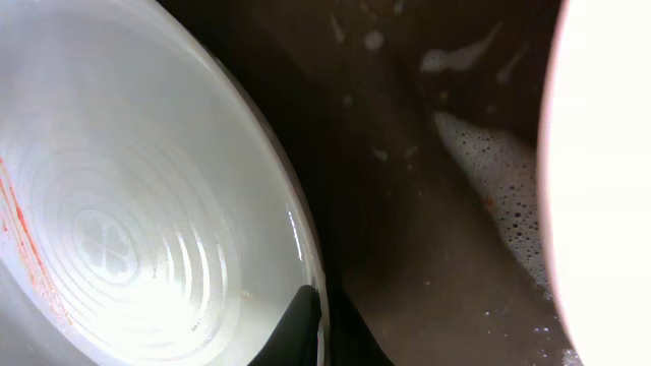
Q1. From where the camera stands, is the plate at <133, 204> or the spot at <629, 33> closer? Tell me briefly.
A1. It looks like the spot at <629, 33> is nearer.

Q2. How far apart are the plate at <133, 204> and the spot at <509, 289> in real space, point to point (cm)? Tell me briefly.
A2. approx 11.6cm

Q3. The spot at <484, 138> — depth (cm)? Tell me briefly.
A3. The camera is 7.4cm from the spot at <484, 138>.

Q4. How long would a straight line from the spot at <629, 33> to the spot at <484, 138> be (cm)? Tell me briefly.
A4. Roughly 3.0cm.

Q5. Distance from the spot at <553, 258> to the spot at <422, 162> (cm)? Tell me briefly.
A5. 3.8cm

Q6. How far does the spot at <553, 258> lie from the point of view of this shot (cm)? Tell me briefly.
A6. The camera is 7.7cm from the spot at <553, 258>.

